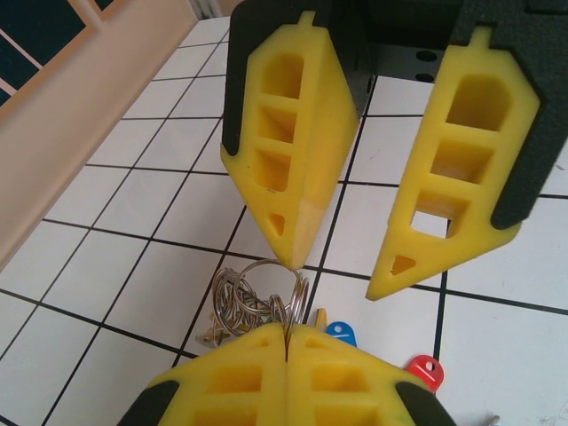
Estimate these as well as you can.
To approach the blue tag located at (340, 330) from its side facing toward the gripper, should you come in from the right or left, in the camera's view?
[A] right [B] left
[B] left
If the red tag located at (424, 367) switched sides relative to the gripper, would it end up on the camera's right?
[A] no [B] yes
[A] no
